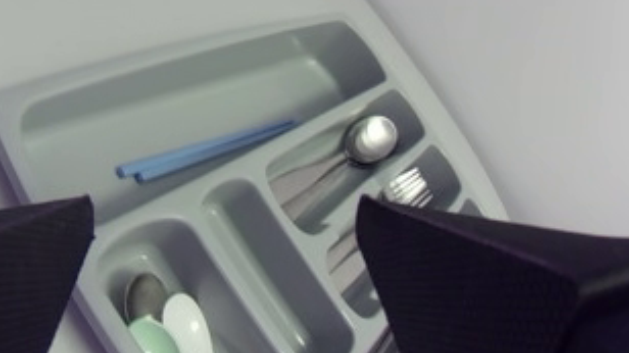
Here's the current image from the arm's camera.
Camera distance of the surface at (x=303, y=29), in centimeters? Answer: 38.4
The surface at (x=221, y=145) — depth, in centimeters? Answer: 31.7
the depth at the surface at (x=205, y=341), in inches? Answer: 9.2
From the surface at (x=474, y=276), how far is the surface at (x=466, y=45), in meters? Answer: 0.660
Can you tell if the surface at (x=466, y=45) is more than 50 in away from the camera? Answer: No
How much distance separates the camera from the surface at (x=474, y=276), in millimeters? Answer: 68
